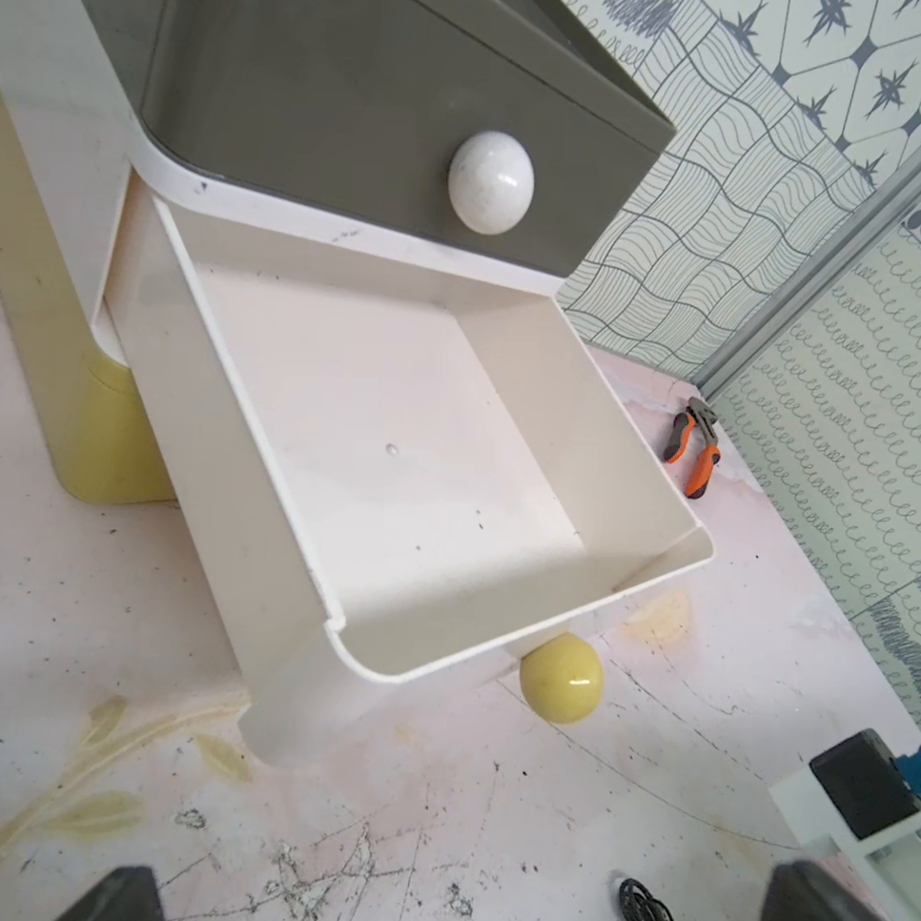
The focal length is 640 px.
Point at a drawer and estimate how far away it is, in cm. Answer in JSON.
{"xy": [433, 507], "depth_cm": 26.8}
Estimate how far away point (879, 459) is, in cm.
73.3
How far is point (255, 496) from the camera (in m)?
0.16
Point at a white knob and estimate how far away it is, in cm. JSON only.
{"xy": [490, 169], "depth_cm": 20.6}
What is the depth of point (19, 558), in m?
0.24
